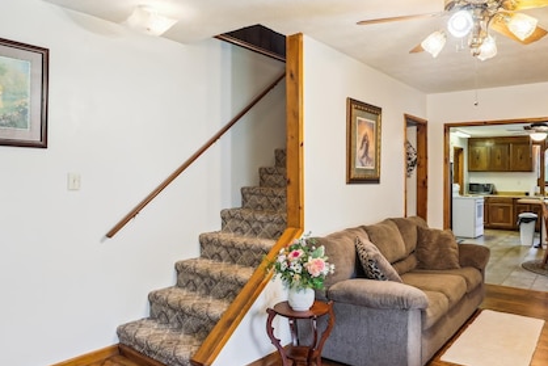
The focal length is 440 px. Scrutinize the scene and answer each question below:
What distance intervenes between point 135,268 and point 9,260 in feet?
2.76

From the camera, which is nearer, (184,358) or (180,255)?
(184,358)

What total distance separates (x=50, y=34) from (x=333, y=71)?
1997mm

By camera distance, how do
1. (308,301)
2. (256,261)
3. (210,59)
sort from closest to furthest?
(308,301)
(256,261)
(210,59)

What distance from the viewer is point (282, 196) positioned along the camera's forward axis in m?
3.79

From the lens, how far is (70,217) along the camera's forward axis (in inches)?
114

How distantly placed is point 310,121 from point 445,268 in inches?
74.1

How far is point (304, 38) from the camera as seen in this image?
10.6 feet

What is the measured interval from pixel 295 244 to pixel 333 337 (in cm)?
74

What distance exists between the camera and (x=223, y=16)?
9.55 feet

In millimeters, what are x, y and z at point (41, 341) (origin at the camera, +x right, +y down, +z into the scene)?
(-1442, 988, 2749)

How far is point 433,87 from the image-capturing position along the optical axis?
4.97m

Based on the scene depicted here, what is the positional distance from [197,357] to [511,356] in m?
2.20

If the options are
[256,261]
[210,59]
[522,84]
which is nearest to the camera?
[256,261]

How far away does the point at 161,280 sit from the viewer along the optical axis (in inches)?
135

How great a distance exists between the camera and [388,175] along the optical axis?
4497 millimetres

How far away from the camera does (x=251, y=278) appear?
2.93 metres

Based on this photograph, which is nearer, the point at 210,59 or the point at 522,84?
the point at 210,59

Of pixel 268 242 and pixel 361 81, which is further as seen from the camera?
pixel 361 81

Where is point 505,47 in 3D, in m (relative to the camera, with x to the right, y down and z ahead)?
(1.83, -1.07, 3.46)

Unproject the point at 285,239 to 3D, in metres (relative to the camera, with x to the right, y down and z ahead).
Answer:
(0.08, 0.40, 3.09)

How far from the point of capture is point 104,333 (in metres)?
3.07

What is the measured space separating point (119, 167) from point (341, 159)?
5.65 feet
